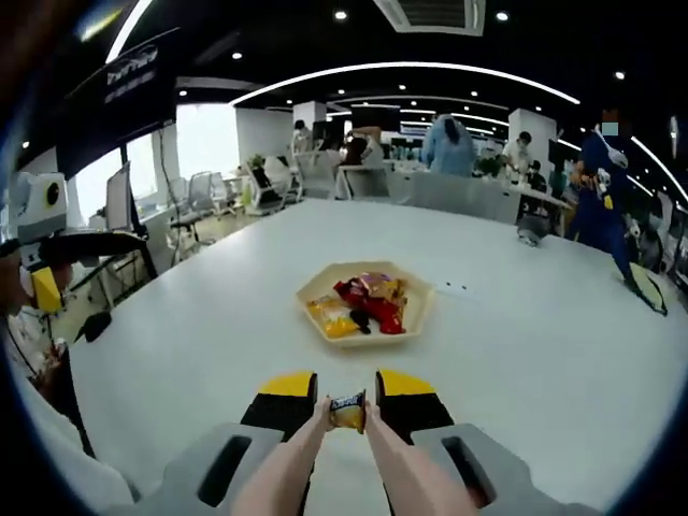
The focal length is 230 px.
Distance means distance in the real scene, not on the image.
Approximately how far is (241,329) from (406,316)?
0.850 ft

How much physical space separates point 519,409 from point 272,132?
22.486 ft

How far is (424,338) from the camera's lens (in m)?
0.303

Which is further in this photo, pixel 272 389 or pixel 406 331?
pixel 406 331

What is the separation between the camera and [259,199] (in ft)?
7.230

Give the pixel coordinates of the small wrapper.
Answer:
[347, 409]

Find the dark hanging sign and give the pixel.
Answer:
(134, 81)

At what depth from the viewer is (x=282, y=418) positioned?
0.201ft

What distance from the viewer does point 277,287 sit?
1.402 ft

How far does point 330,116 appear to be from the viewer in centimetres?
562.0

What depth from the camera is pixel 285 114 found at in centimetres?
544.6

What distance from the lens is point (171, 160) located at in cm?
319.7

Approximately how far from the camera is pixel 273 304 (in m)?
0.380

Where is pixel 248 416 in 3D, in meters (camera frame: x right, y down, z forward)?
(-0.034, 0.051, 0.059)

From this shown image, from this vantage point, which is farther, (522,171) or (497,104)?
(497,104)

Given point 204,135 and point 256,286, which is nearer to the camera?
point 256,286

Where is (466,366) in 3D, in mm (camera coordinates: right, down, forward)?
(155, 131, 250)

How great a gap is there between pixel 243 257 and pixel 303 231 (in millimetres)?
215

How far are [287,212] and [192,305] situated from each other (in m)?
0.637
